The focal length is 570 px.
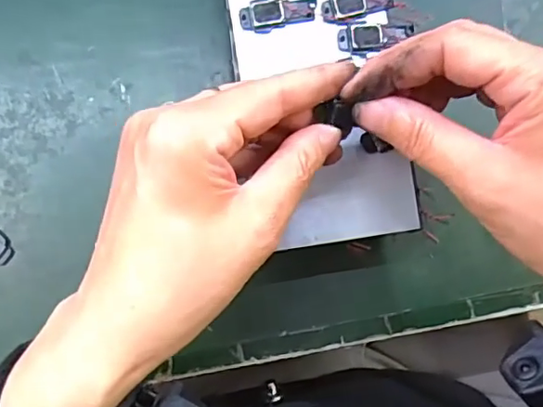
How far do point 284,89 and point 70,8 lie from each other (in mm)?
171

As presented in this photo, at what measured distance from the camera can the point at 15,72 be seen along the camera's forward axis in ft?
1.028

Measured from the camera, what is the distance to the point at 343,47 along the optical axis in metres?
0.291

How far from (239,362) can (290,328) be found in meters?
0.034

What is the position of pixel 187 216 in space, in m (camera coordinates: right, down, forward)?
(-0.029, 0.005, 0.196)

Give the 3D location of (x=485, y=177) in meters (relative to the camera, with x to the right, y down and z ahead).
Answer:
(0.078, -0.009, 0.208)

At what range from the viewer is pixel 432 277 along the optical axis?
330mm

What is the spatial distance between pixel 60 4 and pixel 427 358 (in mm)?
362

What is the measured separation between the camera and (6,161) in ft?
1.017

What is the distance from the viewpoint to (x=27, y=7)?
1.038 ft

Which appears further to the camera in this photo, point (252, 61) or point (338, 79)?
point (252, 61)

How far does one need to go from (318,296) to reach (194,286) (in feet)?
0.447

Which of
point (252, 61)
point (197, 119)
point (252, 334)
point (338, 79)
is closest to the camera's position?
point (197, 119)

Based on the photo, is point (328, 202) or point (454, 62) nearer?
point (454, 62)

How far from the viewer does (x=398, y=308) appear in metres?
0.325

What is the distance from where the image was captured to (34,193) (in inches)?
12.25

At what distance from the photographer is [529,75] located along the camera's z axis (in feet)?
0.648

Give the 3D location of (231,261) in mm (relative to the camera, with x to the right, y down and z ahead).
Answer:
(-14, 21, 205)

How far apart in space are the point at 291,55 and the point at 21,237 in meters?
0.174

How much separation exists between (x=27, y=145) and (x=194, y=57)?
105mm

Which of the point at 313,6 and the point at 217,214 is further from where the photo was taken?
the point at 313,6

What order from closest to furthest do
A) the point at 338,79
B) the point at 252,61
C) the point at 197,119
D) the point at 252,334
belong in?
the point at 197,119
the point at 338,79
the point at 252,61
the point at 252,334

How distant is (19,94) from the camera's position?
31.3cm
